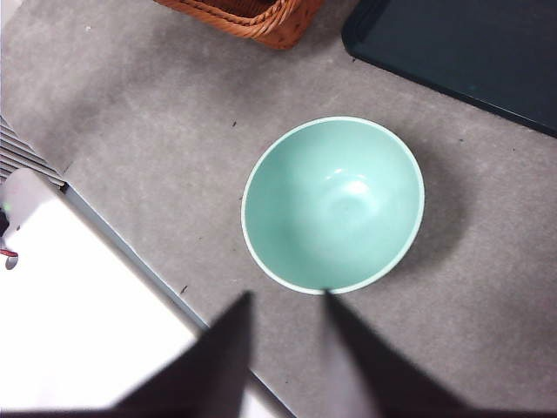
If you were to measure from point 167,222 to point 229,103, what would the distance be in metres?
0.129

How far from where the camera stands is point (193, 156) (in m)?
0.378

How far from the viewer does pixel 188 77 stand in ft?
1.360

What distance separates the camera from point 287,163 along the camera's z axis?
285mm

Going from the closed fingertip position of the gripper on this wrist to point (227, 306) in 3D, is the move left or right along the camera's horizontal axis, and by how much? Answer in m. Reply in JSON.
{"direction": "left", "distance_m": 0.047}

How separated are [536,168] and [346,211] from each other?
12.8 cm

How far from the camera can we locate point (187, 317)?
1.075 ft

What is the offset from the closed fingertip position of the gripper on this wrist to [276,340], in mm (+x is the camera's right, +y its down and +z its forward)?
(-8, 69, 168)

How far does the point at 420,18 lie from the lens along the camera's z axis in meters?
0.325

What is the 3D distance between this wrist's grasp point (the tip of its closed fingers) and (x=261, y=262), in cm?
12.3

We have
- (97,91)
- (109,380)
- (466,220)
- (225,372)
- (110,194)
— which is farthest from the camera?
(97,91)

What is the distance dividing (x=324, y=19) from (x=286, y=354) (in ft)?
0.972

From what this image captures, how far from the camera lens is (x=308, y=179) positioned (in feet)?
0.981

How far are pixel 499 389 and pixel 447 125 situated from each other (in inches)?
7.04

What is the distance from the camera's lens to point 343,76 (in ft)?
1.119

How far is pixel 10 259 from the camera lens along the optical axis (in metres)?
0.431

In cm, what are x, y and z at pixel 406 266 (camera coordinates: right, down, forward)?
(8.4, 4.1, 27.4)

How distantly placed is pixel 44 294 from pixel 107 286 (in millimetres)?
80

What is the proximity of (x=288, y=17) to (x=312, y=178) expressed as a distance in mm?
143

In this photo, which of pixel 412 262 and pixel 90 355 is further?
pixel 90 355

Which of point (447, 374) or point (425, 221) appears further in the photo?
point (425, 221)

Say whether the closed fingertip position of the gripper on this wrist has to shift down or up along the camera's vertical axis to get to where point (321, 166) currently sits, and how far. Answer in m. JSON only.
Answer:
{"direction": "up", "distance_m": 0.061}

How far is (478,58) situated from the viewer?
295 mm

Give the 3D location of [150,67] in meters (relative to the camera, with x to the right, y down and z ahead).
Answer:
(-0.152, -0.158, 0.442)

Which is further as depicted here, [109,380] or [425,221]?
[109,380]

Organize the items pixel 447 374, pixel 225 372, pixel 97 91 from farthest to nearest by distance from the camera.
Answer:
pixel 97 91 > pixel 447 374 > pixel 225 372

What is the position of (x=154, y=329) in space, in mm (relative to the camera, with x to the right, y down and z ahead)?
(-111, 103, 333)
